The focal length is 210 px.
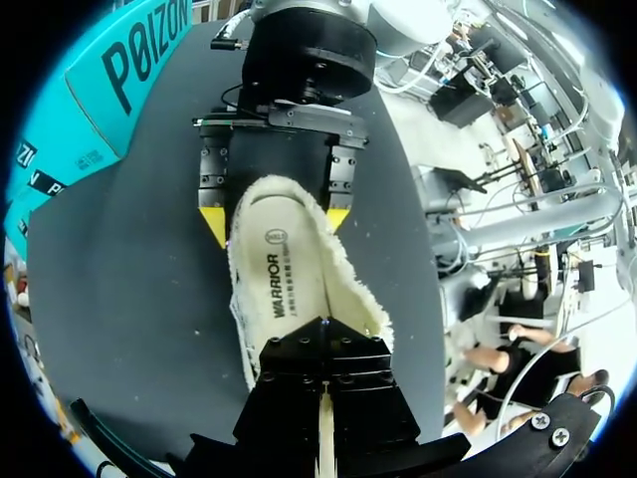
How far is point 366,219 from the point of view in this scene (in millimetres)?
231

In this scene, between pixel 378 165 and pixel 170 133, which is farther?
pixel 378 165

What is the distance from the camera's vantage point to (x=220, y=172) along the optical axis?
5.00 inches

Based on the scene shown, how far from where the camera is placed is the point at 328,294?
15.1cm

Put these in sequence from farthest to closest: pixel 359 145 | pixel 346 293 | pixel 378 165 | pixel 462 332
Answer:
pixel 462 332 > pixel 378 165 > pixel 359 145 > pixel 346 293

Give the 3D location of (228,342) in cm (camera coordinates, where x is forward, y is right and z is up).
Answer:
(16.1, -8.6, -8.8)

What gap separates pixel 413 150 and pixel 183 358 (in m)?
1.674

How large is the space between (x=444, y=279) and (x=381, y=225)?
826 mm

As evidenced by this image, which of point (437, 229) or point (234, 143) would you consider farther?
point (437, 229)

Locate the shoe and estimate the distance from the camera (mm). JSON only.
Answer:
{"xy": [300, 289], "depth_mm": 156}

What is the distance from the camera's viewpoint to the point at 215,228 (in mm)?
140

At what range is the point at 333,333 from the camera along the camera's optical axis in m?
0.092

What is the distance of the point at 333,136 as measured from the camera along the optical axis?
15.0cm

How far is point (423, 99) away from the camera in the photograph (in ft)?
4.920

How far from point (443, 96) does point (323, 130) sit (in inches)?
82.21

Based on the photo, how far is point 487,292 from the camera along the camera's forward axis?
0.746 m

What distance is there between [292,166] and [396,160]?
152mm

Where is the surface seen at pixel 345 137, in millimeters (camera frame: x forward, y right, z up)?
(146, 16, 82)
